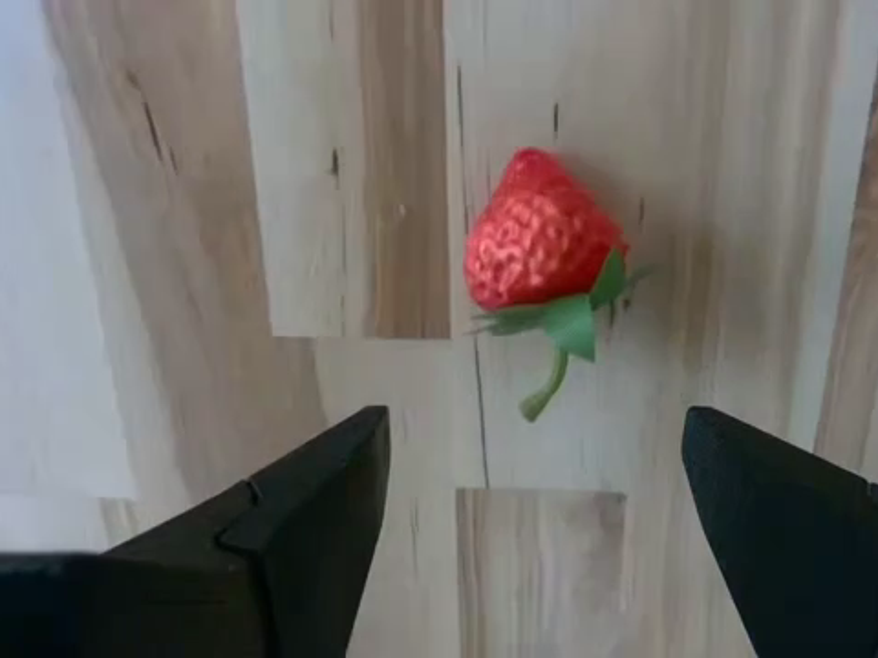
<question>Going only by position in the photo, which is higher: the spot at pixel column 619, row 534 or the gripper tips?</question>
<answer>the gripper tips</answer>
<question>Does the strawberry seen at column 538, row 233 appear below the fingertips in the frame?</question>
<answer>no</answer>
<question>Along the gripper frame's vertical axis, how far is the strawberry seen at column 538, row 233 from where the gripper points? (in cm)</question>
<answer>3.6 up</answer>
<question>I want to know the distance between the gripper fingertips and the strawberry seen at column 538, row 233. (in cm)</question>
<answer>3.8</answer>
